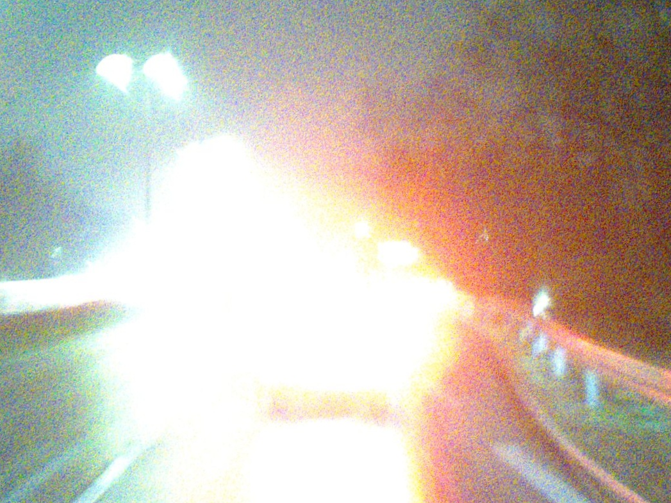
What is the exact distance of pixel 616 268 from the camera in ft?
94.4

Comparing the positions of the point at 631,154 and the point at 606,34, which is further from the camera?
the point at 631,154

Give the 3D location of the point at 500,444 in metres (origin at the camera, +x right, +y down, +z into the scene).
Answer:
(1.53, 1.72, 9.64)

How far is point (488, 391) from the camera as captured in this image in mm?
13847

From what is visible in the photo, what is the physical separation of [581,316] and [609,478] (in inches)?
949

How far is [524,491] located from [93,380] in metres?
8.62

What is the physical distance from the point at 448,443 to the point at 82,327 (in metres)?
19.4

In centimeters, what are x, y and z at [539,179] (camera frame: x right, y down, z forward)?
(582, -194, 2964)

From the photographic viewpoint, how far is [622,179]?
29939 millimetres

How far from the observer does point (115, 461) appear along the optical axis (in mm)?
8400

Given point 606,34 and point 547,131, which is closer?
point 606,34

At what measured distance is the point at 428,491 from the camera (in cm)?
738

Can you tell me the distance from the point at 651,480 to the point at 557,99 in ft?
63.4

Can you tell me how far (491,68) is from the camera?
1187 inches

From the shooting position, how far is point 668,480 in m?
7.72

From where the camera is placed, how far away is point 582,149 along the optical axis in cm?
2741

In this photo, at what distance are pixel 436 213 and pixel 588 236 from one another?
2455 centimetres

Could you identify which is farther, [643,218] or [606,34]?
[643,218]

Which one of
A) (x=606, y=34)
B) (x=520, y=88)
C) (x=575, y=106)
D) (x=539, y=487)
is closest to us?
(x=539, y=487)

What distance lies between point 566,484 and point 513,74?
21.5 m

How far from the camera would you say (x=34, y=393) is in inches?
510

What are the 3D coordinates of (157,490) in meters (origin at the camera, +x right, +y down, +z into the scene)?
(-1.27, 1.63, 7.35)

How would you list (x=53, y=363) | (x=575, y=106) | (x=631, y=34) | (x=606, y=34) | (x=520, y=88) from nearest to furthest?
(x=53, y=363)
(x=606, y=34)
(x=631, y=34)
(x=575, y=106)
(x=520, y=88)
